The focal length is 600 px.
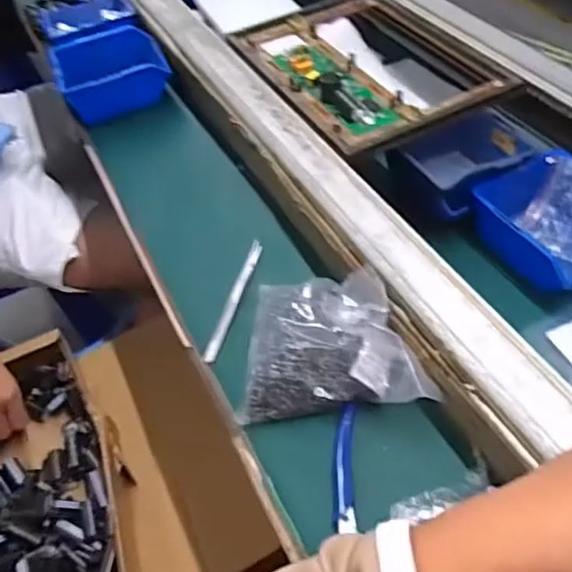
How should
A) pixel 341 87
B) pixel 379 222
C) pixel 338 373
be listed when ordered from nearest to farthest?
pixel 338 373 → pixel 379 222 → pixel 341 87

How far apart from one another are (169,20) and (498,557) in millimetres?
749

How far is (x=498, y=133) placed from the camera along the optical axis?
0.646 meters

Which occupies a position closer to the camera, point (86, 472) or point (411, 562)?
point (411, 562)

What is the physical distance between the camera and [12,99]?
109.5 cm

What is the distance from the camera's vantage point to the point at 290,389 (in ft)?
1.478

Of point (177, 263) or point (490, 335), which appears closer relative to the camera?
point (490, 335)

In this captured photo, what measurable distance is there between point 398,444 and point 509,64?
453 mm

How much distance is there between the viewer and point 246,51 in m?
0.726

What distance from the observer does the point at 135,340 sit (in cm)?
79.9

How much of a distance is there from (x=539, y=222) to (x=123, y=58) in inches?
21.81

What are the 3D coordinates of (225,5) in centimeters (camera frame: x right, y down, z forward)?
(-10.7, -49.5, 102.8)

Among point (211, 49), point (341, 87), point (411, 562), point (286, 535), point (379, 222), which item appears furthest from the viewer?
point (211, 49)

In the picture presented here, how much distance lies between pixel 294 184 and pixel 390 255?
129 millimetres

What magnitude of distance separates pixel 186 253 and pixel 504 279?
12.68 inches

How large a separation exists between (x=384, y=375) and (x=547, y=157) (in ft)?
1.091

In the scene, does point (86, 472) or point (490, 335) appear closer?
point (490, 335)

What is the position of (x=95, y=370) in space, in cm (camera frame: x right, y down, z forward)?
(-23.2, 10.3, 74.1)

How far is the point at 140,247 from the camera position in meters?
0.577

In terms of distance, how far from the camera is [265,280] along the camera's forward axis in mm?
578

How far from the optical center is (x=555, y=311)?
56.6cm

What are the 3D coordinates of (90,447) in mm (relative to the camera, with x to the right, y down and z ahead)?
(-221, 182, 691)

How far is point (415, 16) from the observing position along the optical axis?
752mm
